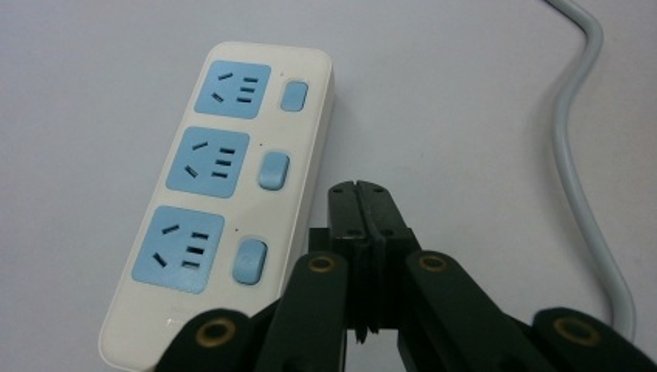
Input: Give me the depth of the point at [583, 273]. I need it in centimeters. Roughly is fine.
Output: around 16 cm
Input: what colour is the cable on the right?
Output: the cable is grey.
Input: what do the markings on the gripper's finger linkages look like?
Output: brassy rings around dark holes
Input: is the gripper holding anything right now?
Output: no, its jaws look closed with nothing held between them.
Input: Would you say the point at [37, 81] sits under 10 cm away from the camera?
Output: no
Input: What's the depth to the white power strip located at [231, 194]? I need it in centimeters. Roughly is fine.
Output: around 15 cm
